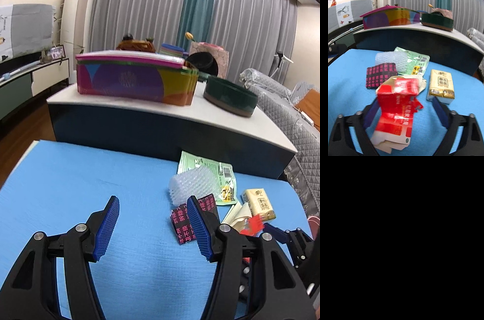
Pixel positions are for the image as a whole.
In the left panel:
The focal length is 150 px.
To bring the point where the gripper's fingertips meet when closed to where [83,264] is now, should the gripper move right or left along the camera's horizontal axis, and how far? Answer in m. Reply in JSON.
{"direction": "left", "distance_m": 0.027}

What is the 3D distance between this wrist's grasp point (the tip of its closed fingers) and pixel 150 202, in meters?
0.104

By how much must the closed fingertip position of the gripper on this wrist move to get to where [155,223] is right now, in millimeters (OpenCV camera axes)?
(0, 56, 74)

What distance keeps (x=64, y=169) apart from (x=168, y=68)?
25.6 cm

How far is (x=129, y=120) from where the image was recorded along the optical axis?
0.255 metres

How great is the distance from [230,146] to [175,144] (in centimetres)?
10.8

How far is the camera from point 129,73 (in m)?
0.229

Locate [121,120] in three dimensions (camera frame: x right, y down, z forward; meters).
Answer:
(-0.068, -0.070, 0.256)

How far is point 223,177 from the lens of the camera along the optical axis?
0.278 meters

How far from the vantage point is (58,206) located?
188mm

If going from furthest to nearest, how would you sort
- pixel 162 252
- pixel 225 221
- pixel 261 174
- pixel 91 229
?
pixel 261 174, pixel 225 221, pixel 162 252, pixel 91 229

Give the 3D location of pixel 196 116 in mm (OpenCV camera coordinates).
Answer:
(65, -78, 254)

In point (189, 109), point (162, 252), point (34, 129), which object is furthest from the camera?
point (34, 129)

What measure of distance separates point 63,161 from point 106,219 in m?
0.231

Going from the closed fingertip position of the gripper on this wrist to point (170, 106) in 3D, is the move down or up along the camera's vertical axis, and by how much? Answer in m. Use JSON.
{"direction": "up", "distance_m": 0.133}

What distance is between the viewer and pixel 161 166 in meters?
0.287

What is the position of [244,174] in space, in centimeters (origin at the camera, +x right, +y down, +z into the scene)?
(19.6, 3.3, 31.1)

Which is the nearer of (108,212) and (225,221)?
(108,212)

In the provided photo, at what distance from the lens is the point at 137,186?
24.7cm

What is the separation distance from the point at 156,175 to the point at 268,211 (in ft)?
0.722

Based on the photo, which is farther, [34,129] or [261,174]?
[34,129]

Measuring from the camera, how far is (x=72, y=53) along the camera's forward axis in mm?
1138

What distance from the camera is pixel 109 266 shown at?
147 mm

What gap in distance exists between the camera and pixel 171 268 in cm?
15.8

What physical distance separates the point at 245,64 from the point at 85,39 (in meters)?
2.065

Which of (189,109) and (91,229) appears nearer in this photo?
(91,229)

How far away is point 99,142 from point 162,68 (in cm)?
18.8
